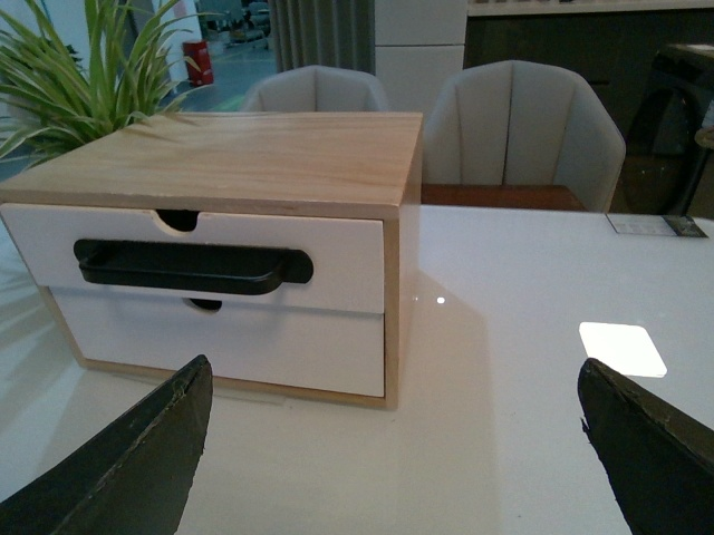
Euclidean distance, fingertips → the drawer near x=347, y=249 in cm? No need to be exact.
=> 23 centimeters
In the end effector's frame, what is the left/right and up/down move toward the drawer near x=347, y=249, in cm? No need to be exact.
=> left 2 centimeters and down 8 centimeters
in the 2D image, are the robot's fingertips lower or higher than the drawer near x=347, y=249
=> lower
